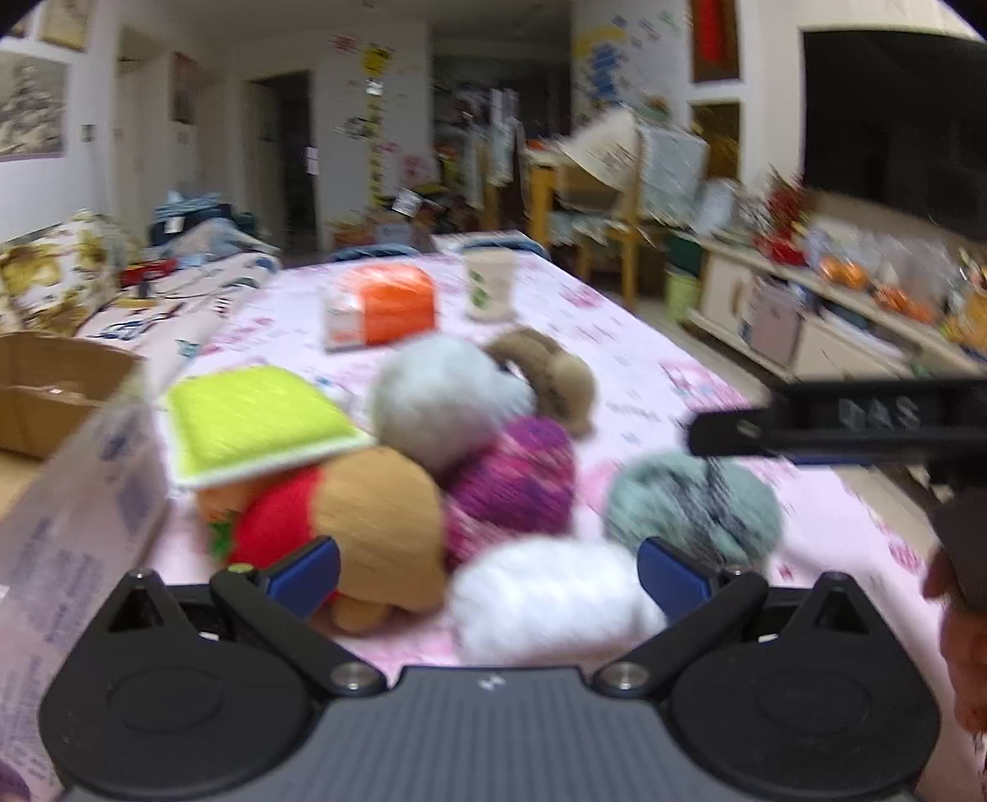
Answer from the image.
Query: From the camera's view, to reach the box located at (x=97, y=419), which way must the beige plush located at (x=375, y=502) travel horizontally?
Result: left
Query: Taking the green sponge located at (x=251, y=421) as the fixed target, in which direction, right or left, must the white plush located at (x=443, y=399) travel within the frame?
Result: left
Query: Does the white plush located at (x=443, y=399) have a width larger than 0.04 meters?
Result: yes
